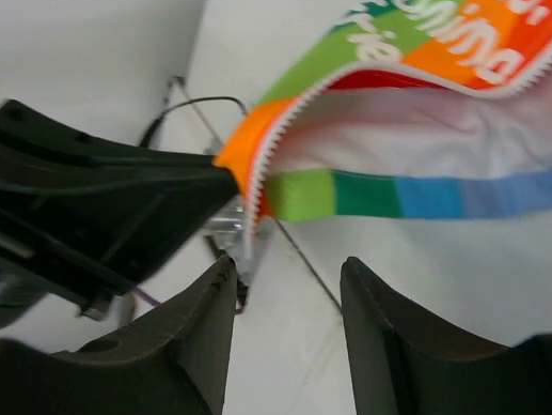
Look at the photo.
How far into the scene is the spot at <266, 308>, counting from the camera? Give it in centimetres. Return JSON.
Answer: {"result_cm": 44.4}
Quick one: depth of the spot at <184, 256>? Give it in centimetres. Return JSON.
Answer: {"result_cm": 64.8}
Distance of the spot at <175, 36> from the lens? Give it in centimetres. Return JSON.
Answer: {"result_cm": 71.4}
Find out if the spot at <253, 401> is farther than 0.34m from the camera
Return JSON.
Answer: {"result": true}
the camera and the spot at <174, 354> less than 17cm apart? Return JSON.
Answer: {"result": true}
